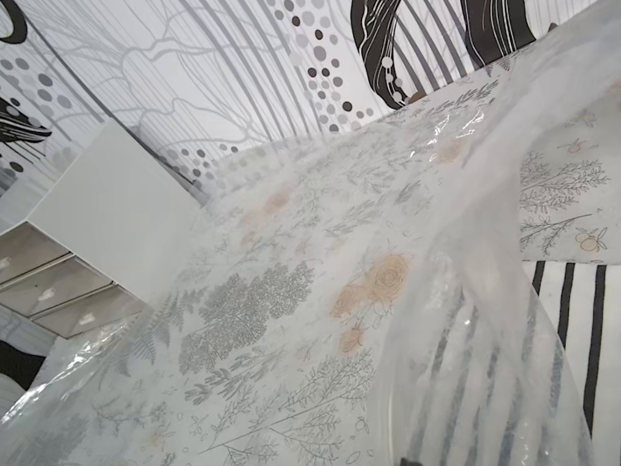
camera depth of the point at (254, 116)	58 centimeters
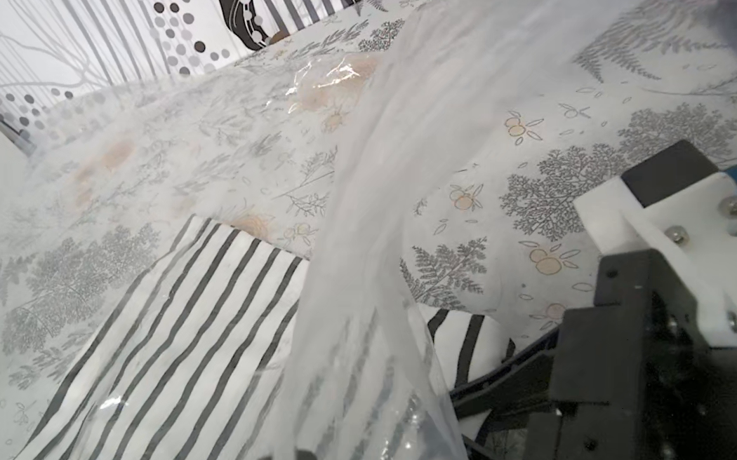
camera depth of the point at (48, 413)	29 centimeters
